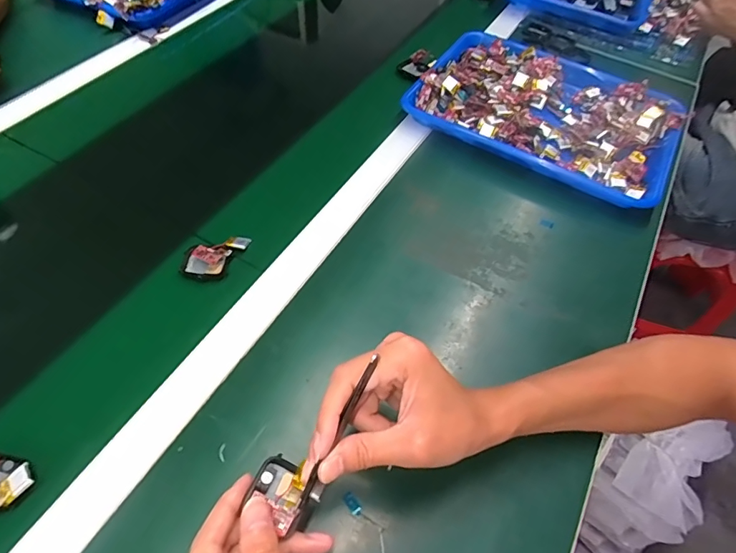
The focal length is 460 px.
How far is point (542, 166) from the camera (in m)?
0.61
